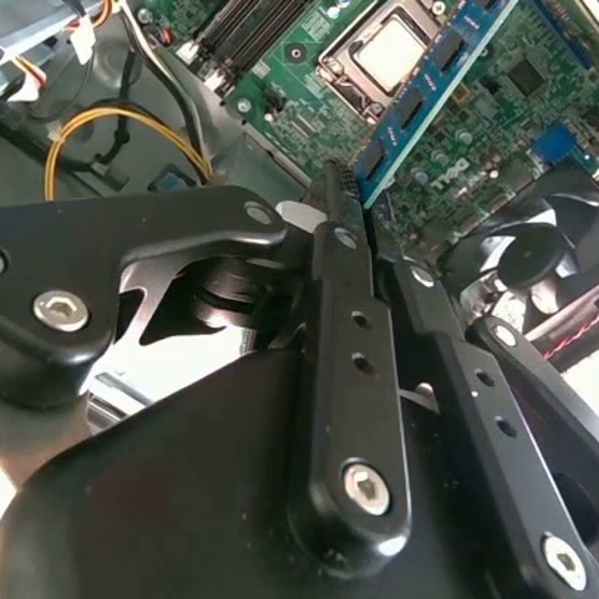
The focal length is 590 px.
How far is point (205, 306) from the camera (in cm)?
11.8
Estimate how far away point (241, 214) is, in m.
0.115
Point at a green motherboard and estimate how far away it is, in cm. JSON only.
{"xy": [546, 75], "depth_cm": 33.6}
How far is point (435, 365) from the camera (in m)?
0.097
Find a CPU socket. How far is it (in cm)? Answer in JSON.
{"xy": [369, 61], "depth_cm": 32.7}
